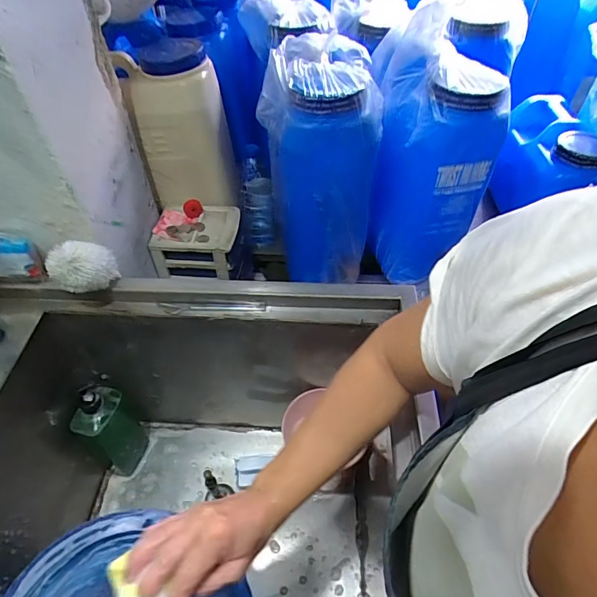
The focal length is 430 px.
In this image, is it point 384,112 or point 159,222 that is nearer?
point 384,112

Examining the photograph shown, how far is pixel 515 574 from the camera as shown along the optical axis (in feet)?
0.66

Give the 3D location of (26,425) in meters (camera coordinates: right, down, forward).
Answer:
(-0.436, 0.203, 0.686)

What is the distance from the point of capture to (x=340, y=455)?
437 millimetres

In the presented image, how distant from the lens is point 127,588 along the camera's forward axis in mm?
389

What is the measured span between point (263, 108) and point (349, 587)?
0.83m

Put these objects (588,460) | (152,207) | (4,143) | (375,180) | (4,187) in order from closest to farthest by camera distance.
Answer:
(588,460)
(4,143)
(4,187)
(375,180)
(152,207)

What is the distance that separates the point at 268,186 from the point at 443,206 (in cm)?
39.1

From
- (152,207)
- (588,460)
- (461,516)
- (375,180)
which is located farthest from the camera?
(152,207)

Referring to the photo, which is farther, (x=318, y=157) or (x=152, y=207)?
(x=152, y=207)

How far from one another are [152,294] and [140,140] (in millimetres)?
332

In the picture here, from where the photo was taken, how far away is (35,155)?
0.53 m

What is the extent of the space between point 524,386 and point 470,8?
0.98m

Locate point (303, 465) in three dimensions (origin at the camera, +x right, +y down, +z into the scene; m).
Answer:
(0.005, 0.170, 0.438)

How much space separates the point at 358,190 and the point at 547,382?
0.60m

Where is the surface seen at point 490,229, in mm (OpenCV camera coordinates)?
(130, -47, 290)

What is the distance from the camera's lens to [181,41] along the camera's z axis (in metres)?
0.81

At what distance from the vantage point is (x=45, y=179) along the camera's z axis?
0.55 metres

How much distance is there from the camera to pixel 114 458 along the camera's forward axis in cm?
80.3

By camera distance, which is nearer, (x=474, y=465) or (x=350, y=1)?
(x=474, y=465)

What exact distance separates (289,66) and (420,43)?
0.22 metres

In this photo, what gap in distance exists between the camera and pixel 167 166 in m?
0.86

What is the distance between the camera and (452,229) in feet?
2.71
